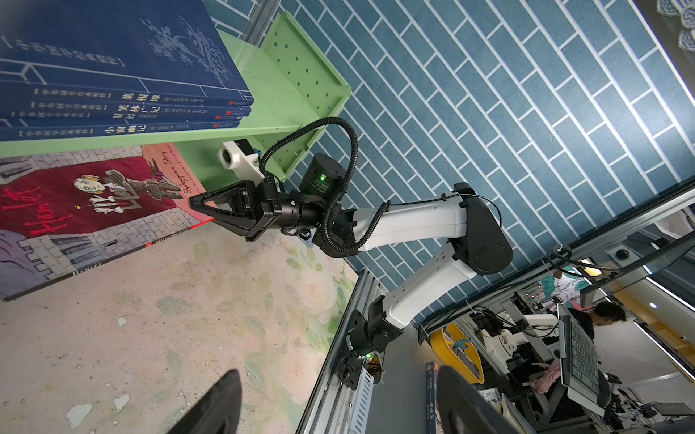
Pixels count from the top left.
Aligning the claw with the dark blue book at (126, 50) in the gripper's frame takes 12.6 cm left and 11.7 cm up.
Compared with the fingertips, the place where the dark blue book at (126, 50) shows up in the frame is higher.
